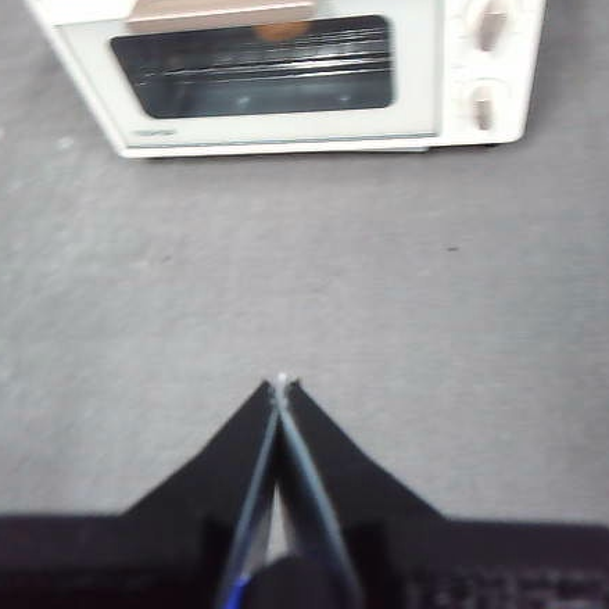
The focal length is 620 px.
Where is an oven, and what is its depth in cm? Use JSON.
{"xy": [426, 40], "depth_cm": 45.1}
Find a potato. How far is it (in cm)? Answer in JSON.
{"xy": [276, 33], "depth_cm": 46.6}
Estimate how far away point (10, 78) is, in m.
0.744
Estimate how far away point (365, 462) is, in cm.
9.5
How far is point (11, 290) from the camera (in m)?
0.573
